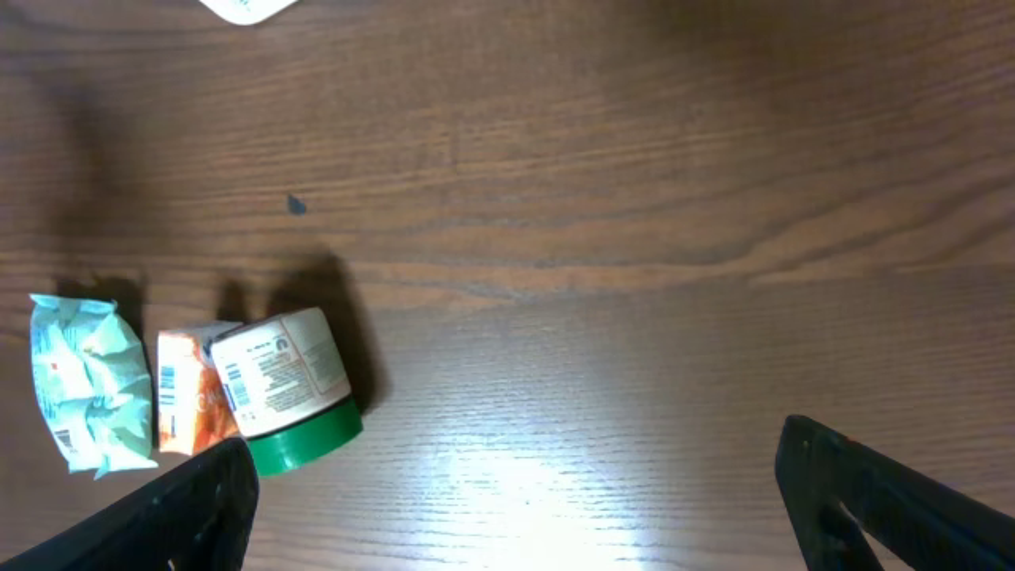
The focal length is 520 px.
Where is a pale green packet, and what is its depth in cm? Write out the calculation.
Position in the image: (89, 370)
Edges: (86, 301), (99, 476)
Span in the image = sqrt((99 - 86)^2 + (476 - 301)^2) = 175 px
True span: about 12.8 cm
Depth = focal length * true span / span in the image = 520 * 12.8 / 175 = 38.0 cm
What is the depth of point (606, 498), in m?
0.32
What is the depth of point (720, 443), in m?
0.31
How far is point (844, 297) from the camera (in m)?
0.29
